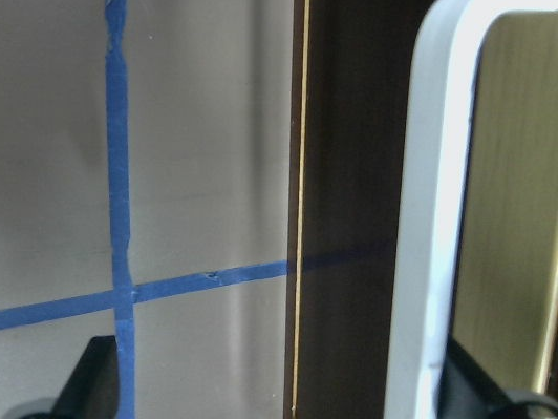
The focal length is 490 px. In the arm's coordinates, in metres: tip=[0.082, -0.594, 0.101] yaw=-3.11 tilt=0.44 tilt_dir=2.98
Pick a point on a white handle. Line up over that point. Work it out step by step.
White handle: pixel (443, 179)
Spot straight below the gripper: (164, 242)
Gap right in the picture: about 0.037 m
Gap up in the picture: about 0.058 m
Picture right, in the arm's axes = (cos(yaw), sin(yaw)) = (cos(-3.11), sin(-3.11)) = (-1.000, -0.032)
Picture up, in the arm's axes = (-sin(yaw), cos(yaw)) = (0.032, -1.000)
Move = gap right * picture right + gap up * picture up = 0.037 * (-1.000, -0.032) + 0.058 * (0.032, -1.000) = (-0.035, -0.059) m
Target = tip + move = (0.082, -0.594) + (-0.035, -0.059) = (0.047, -0.653) m
Length of the move = sqrt((-0.035)^2 + (-0.059)^2) = 0.069 m
Lined up before the move (within 0.02 m)? 0.069 >= 0.02, so no
